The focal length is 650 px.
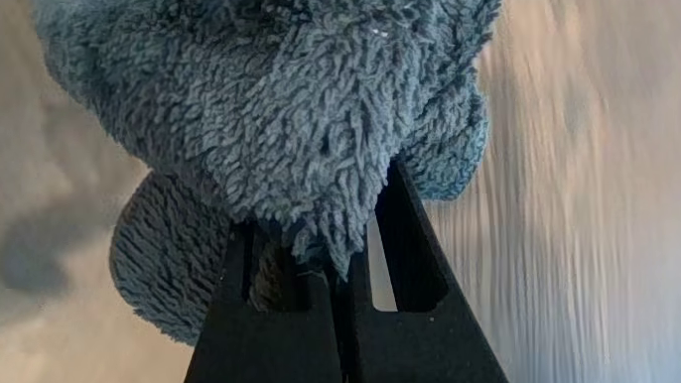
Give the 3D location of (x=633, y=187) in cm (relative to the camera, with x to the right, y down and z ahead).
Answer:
(17.4, -0.4, 41.2)

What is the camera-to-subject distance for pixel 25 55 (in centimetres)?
25.2

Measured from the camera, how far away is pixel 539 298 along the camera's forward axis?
0.409 meters

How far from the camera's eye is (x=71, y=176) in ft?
0.922

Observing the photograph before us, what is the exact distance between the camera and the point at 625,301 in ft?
1.478

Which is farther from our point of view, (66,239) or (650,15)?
(650,15)

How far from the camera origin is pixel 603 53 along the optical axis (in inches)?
14.15

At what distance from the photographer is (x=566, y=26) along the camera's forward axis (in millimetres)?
340

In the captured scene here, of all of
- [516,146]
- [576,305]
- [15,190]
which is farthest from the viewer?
[576,305]

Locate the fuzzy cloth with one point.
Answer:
(270, 8)

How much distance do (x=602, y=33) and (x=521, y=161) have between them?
80mm

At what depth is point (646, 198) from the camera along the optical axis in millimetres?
421

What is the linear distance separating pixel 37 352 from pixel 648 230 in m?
0.367

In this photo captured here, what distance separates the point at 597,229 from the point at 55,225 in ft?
1.013

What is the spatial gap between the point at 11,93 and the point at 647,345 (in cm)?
44.1

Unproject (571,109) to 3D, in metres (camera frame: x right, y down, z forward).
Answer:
(0.122, -0.045, 0.361)

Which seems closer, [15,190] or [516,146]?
[15,190]

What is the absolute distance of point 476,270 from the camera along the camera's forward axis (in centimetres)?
37.6
